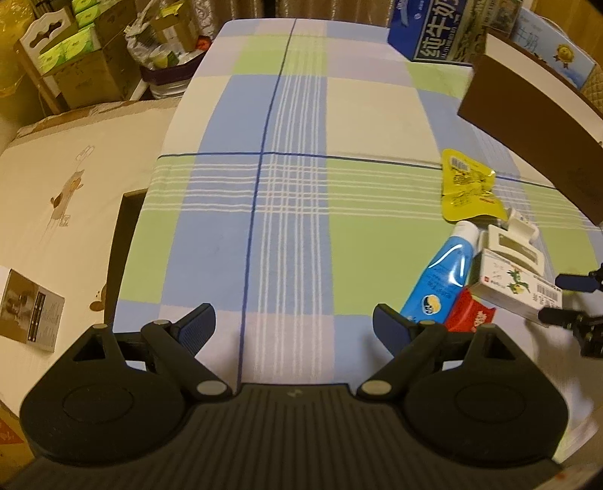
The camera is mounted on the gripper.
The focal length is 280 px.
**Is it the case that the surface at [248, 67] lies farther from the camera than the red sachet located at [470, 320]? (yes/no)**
Yes.

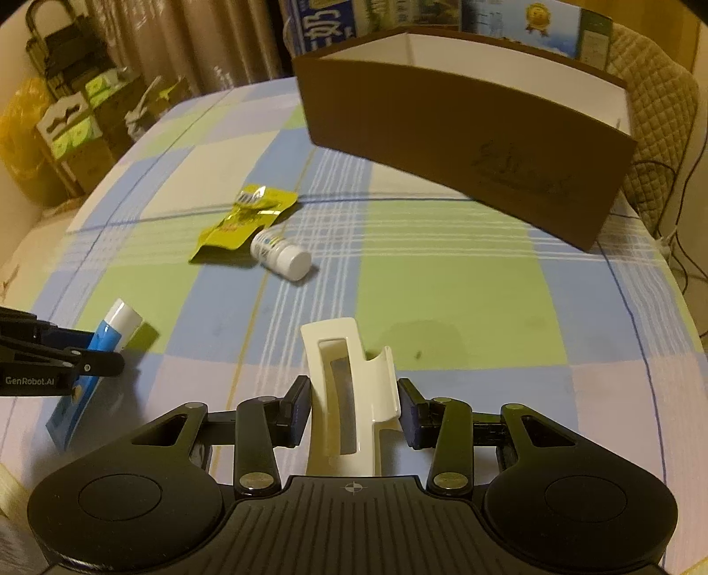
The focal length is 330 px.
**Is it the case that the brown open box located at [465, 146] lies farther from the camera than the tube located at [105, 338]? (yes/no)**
Yes.

